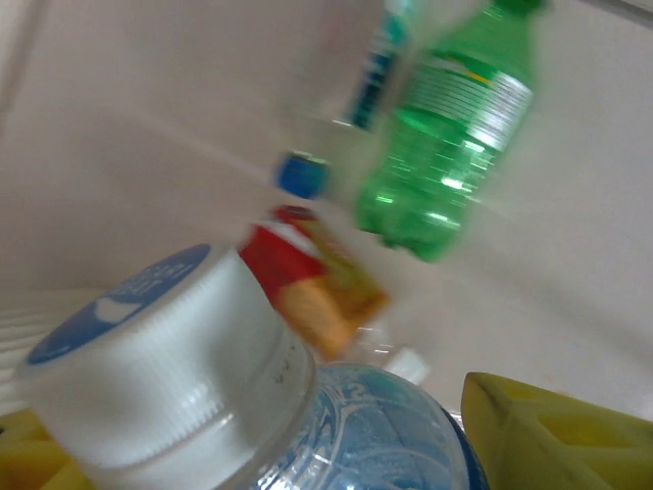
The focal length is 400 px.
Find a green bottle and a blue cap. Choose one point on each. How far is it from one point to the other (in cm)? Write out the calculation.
Green bottle: at (459, 116), depth ≈ 19.1 cm
Blue cap: at (302, 174), depth ≈ 25.0 cm
Offset across the image ≈ 8.0 cm
Depth offset = 25.0 - 19.1 = 5.9 cm
Straight-line distance = √(offset across the image² + depth offset²) = √(8.0² + 5.9²) = 9.9 cm
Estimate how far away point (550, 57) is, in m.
0.224
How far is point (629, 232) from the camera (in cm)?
20.9
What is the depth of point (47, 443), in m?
0.060
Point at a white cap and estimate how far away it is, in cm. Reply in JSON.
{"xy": [176, 380], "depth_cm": 5.7}
